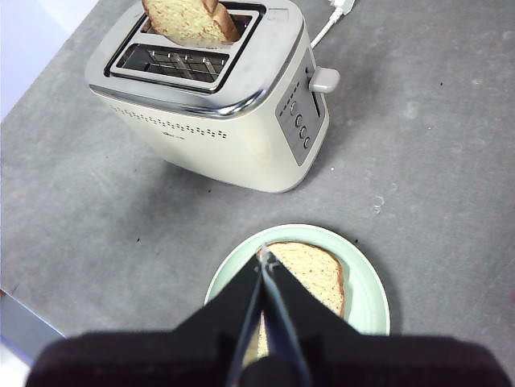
Q1. please estimate depth for the bread
A1. 399 mm

Q2. please estimate depth for the plate
A2. 385 mm

Q3. please estimate depth for the lever
A3. 379 mm

Q4. Before the grasp: does the lever fit within a 15 mm grip aperture? Yes or no?
A4. no

